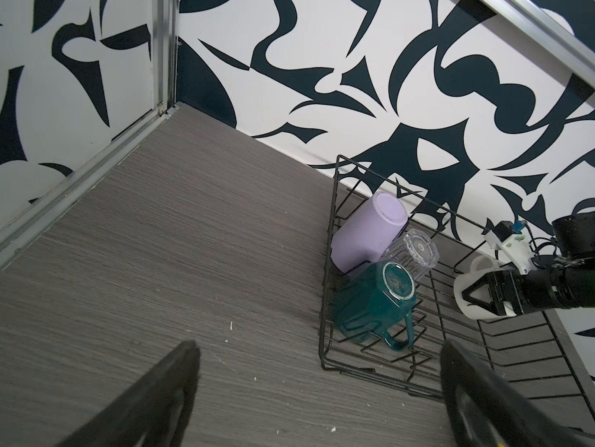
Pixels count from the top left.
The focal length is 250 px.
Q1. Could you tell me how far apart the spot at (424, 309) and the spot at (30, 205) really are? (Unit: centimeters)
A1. Roughly 65.6cm.

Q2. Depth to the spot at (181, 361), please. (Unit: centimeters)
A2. I'd say 9.0cm.

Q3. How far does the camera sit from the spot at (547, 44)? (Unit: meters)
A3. Estimated at 0.356m.

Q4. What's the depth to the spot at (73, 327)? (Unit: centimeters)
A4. The depth is 28.9cm.

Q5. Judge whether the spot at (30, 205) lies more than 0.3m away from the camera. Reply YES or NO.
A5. YES.

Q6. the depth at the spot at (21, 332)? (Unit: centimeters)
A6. The spot at (21, 332) sits about 27.4cm away.

